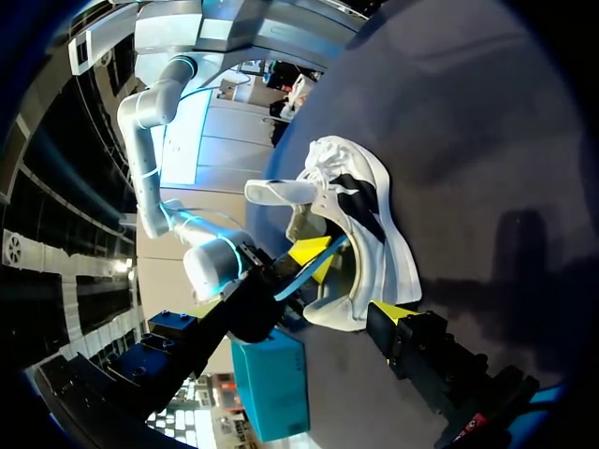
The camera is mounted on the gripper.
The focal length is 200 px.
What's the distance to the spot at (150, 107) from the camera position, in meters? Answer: 0.332m
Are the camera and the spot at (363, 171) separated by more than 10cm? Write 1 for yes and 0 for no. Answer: 1
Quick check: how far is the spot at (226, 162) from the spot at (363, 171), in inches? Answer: 95.7in
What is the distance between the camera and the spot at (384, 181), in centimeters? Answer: 22.0cm
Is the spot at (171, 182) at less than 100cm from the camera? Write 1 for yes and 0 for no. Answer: 0
